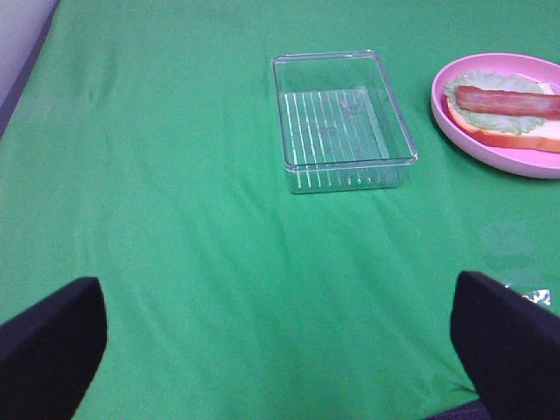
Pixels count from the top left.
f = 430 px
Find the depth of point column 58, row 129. 523 millimeters
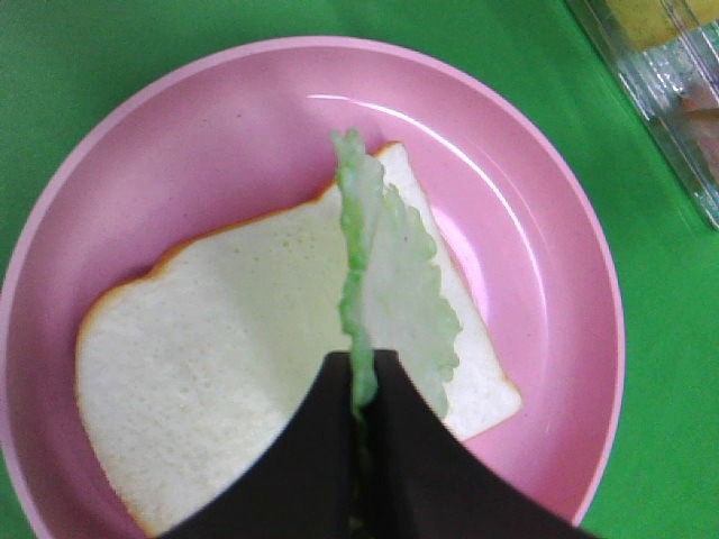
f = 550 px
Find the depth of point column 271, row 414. 178 millimeters
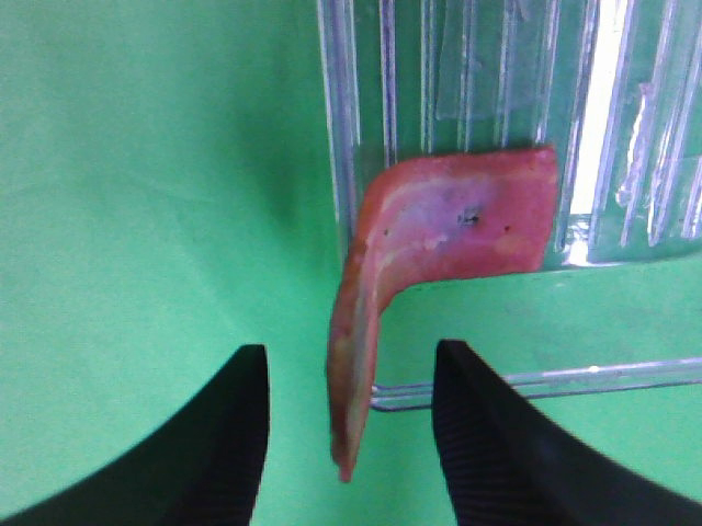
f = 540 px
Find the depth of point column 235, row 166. 161 millimeters
